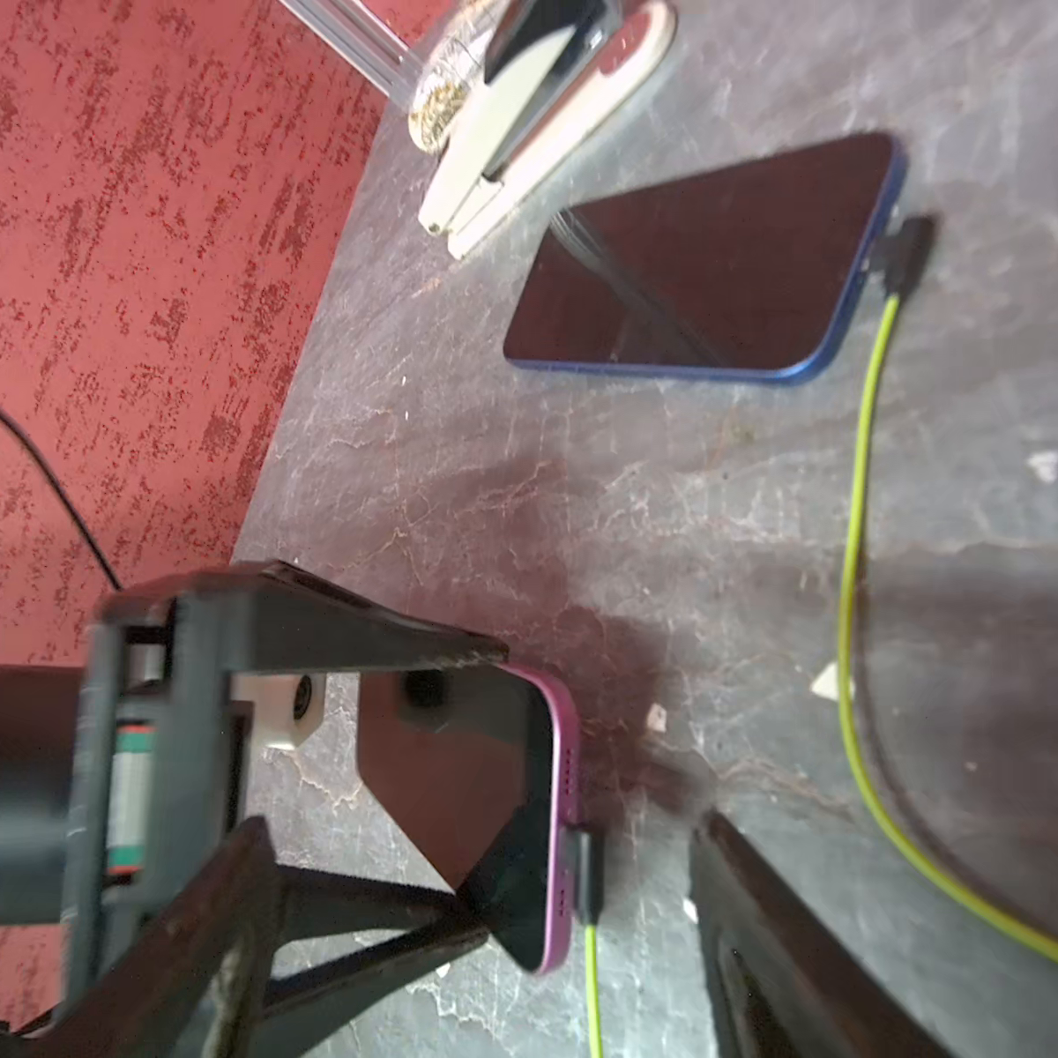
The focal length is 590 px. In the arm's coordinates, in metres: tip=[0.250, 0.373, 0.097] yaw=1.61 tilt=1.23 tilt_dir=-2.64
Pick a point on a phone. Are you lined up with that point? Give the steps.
Phone: pixel (697, 277)
Where the gripper would land if lowered straight down: (759, 872)
Offset right in the picture ≈ 0.025 m, ignoring height (the point only appears left of the landing spot because of the viewpoint)
Offset up in the picture ≈ 0.163 m
Picture right, in the arm's axes = (cos(yaw), sin(yaw)) = (cos(1.61), sin(1.61)) = (-0.039, 0.999)
Picture up, in the arm's axes = (-sin(yaw), cos(yaw)) = (-0.999, -0.039)
Move = offset right × picture right + offset up × picture up = 0.025 × (-0.039, 0.999) + 0.163 × (-0.999, -0.039) = (-0.164, 0.019) m
Target = tip + move = (0.250, 0.373) + (-0.164, 0.019) = (0.086, 0.392) m
Distance to move = √((-0.164)² + 0.019²) = 0.165 m
Lined up (within 0.02 m)? 0.165 ≥ 0.02, so no
